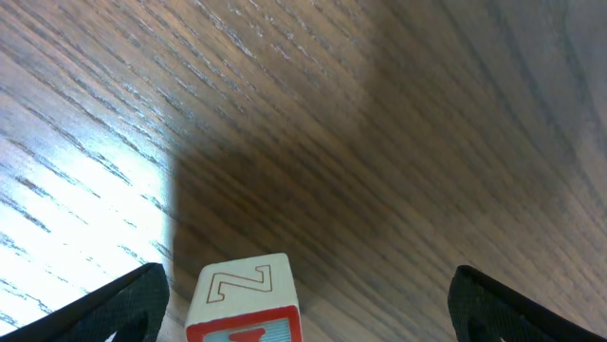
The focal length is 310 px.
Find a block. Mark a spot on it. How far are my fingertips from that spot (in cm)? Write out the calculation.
Where the fingertips would meet: at (303, 280), depth ≈ 9.5 cm
Block: at (245, 307), depth ≈ 8.2 cm
Forward = object depth - fingertip depth = 8.2 - 9.5 = -1.3 cm
Right of the fingertips ≈ -1.5 cm
Down from the fingertips ≈ 0.3 cm
Total distance = sqrt(forward^2 + right^2 + down^2) = sqrt((-1.3)^2 + (-1.5)^2 + 0.3^2) = 2.0 cm
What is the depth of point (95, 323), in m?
0.07
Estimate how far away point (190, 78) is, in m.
0.09
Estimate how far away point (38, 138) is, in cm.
9.0
